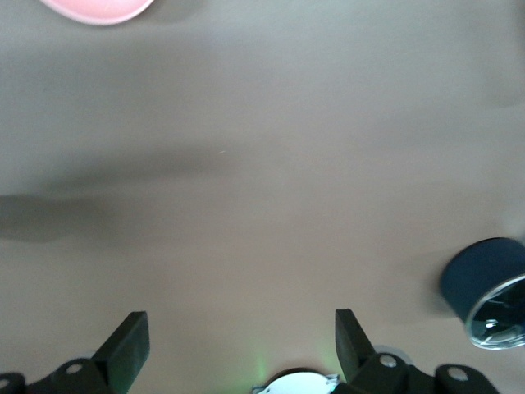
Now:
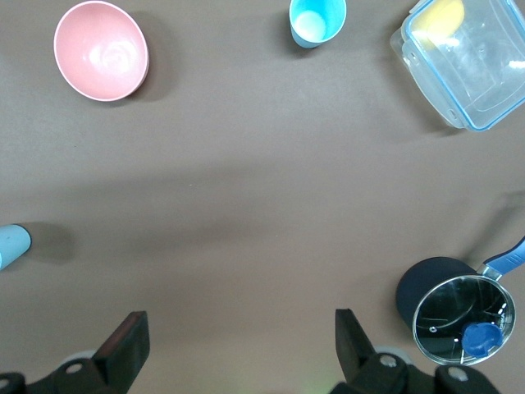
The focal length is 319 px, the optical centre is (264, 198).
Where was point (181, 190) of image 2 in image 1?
[209, 160]
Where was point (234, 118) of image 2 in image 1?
[292, 61]
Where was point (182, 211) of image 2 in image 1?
[209, 186]
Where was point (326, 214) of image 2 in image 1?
[390, 192]
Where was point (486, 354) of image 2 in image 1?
out of view
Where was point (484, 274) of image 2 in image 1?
out of view
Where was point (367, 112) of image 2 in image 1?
[474, 62]
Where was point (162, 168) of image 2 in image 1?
[183, 129]
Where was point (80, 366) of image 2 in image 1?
on the gripper
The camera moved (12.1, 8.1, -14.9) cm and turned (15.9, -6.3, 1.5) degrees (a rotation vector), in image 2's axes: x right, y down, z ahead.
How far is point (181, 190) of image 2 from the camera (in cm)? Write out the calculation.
Match in image 1: (209, 160)
Lens distortion: small
With the camera's turn undone = (209, 160) rotated by (-15.9, 6.3, -1.5) degrees = (245, 250)
Disparity in x = 245 − 181 = 64 px
Pixels from centre = 245 − 264 = -19 px
Depth = (focal length × move right − pixels from centre × move ahead) / disparity = (319 × 12.1 − (-19) × (-14.9)) / 64 = (3859.9 − 283.1) / 64 = 3576.8 / 64 = 55.9 cm
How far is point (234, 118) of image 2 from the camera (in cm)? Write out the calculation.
Match in image 1: (292, 61)
Lens distortion: small
With the camera's turn undone = (292, 61) rotated by (-15.9, 6.3, -1.5) degrees = (322, 155)
Disparity in x = 322 − 234 = 88 px
Pixels from centre = 322 − 264 = 58 px
Depth = (focal length × move right − pixels from centre × move ahead) / disparity = (319 × 12.1 − 58 × (-14.9)) / 88 = (3859.9 − (-864.2)) / 88 = 4724.1 / 88 = 53.7 cm
